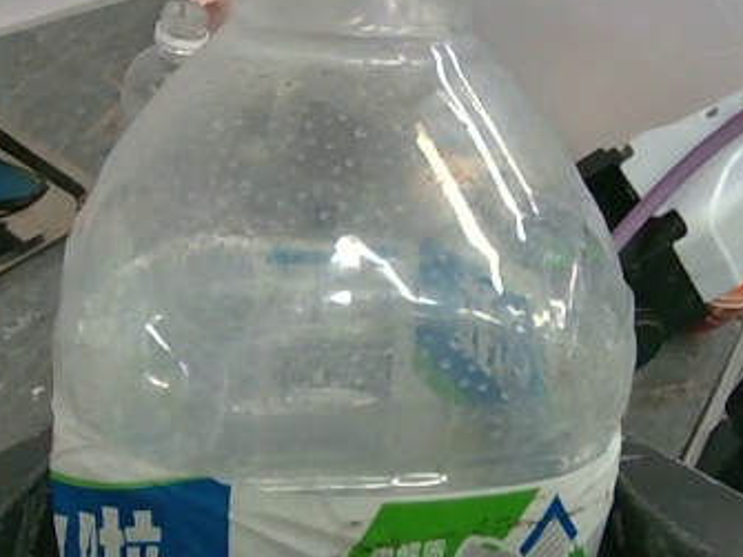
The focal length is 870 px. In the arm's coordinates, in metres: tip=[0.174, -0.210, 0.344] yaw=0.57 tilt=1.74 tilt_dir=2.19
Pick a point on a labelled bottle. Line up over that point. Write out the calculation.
Labelled bottle: at (347, 345)
Spot straight below the gripper: below the picture
Error right in the picture ~ -0.011 m
Error up in the picture ~ -0.047 m (as if seen from straight overhead; perspective puts the point's pixel above the landing spot)
Picture right, in the arm's axes = (cos(yaw), sin(yaw)) = (cos(0.57), sin(0.57)) = (0.842, 0.540)
Picture up, in the arm's axes = (-sin(yaw), cos(yaw)) = (-0.540, 0.842)
Move = error right * picture right + error up * picture up = -0.011 * (0.842, 0.540) + (-0.047) * (-0.540, 0.842) = (0.016, -0.046) m
Goal = tip + move = (0.174, -0.210) + (0.016, -0.046) = (0.190, -0.256) m
Length of the move = sqrt(0.016**2 + (-0.046)**2) = 0.049 m
Already lined up (within 0.02 m)? 0.049 >= 0.02, so no
